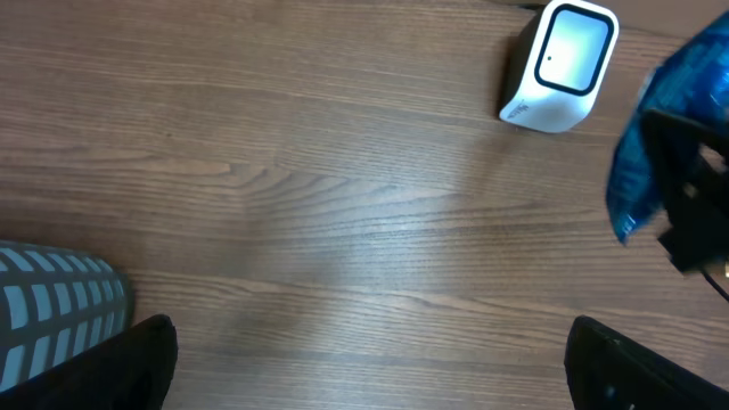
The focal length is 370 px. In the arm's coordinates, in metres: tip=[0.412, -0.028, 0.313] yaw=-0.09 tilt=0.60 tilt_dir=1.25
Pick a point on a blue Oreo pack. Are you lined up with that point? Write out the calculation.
Blue Oreo pack: at (687, 90)
Spot straight below the gripper: (318, 273)
Gap right in the image ≈ 0.224 m
Gap up in the image ≈ 0.128 m
Image right, in the arm's axes = (cos(yaw), sin(yaw)) = (cos(-0.09), sin(-0.09)) = (0.996, -0.090)
Image up, in the arm's axes = (-sin(yaw), cos(yaw)) = (0.090, 0.996)
Move = gap right * image right + gap up * image up = 0.224 * (0.996, -0.090) + 0.128 * (0.090, 0.996) = (0.235, 0.107) m
Goal = tip + move = (0.412, -0.028) + (0.235, 0.107) = (0.647, 0.079) m
Length of the move = sqrt(0.235^2 + 0.107^2) = 0.258 m
Lined up (within 0.02 m)? 0.258 >= 0.02, so no
